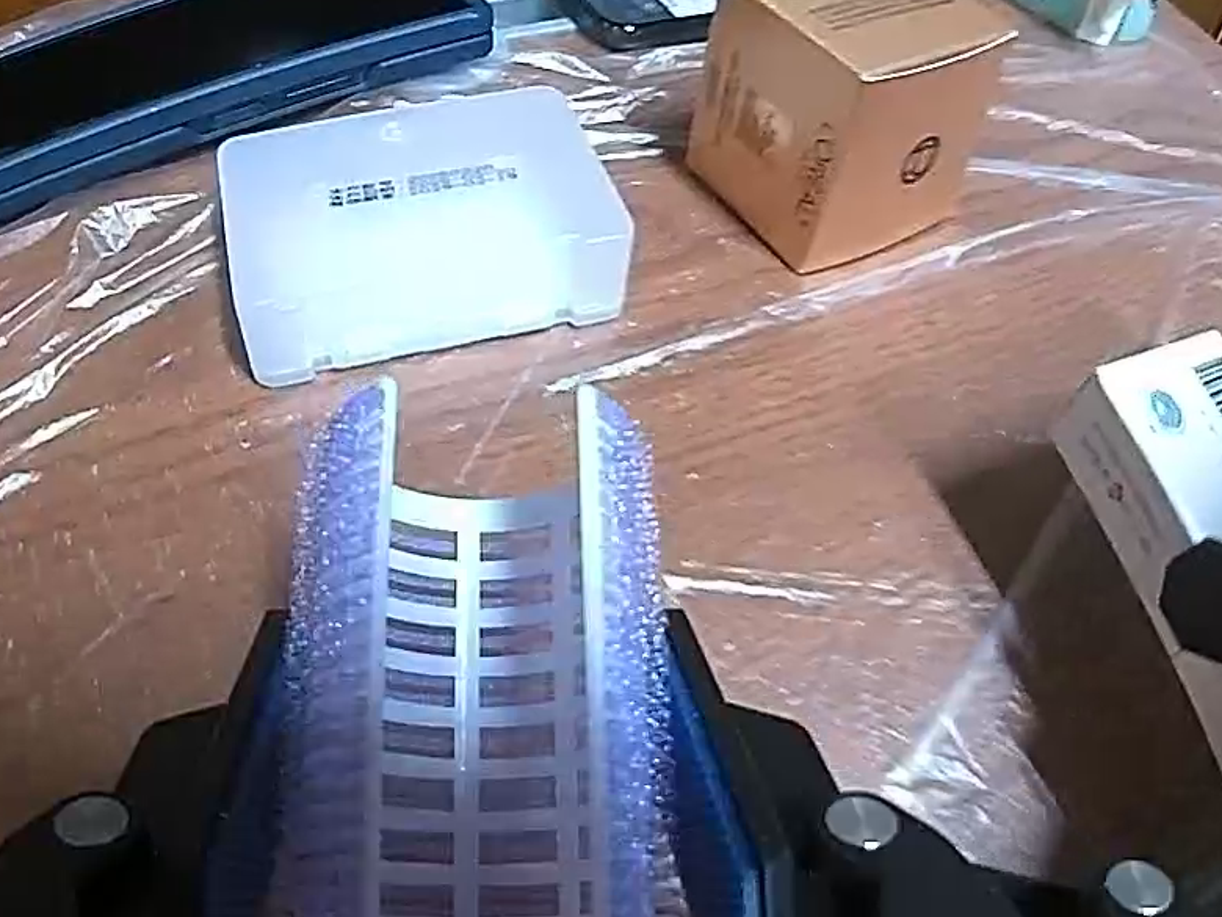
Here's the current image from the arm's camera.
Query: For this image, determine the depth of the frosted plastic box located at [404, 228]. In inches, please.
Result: ~7.4 inches.
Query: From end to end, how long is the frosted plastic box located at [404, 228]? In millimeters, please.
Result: ~80 millimeters.
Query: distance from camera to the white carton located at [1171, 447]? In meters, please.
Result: ~0.130 meters.
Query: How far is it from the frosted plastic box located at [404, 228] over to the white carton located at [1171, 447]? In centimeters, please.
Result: ~14.9 centimeters.
